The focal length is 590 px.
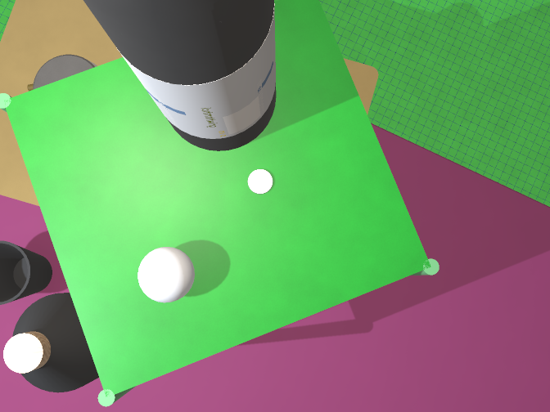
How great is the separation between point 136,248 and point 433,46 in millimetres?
1468

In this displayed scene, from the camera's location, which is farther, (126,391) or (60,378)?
(60,378)

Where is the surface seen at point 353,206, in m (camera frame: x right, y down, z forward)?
(0.060, 0.000, 0.448)

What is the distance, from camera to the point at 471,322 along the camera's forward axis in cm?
76.0

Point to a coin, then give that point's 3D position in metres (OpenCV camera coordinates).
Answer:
[260, 181], at (-0.011, -0.018, 0.448)

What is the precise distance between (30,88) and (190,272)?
1.663ft

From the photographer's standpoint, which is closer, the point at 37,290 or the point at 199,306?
the point at 199,306

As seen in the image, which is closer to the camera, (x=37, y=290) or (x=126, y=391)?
(x=126, y=391)

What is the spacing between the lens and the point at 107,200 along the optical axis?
0.450 meters

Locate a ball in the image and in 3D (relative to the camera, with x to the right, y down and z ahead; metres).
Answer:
(170,271), at (-0.071, 0.045, 0.404)

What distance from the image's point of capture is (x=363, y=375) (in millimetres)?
753

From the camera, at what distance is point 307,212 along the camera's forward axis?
1.468ft

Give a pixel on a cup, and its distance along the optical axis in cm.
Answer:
(6, 273), 75.3 cm

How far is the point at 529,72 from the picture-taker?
66.58 inches

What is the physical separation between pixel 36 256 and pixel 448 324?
1.734ft

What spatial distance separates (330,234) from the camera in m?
0.445

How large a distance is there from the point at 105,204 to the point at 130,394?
392mm

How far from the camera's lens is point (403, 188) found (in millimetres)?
783

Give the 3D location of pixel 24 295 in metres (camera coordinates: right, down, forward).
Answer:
(-0.295, 0.105, 0.699)

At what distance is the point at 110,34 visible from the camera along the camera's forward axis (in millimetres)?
267
